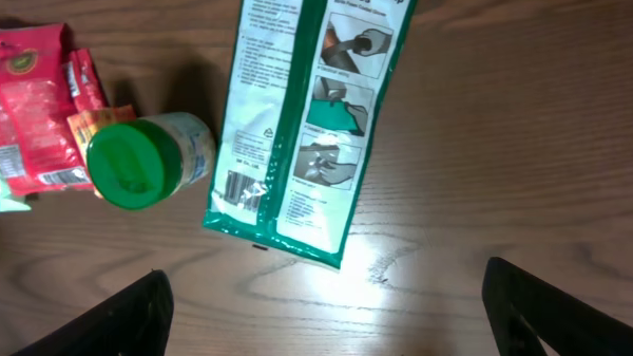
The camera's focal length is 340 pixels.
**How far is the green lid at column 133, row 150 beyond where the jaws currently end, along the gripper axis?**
roughly 0.152 m

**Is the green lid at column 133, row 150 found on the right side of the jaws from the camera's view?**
no

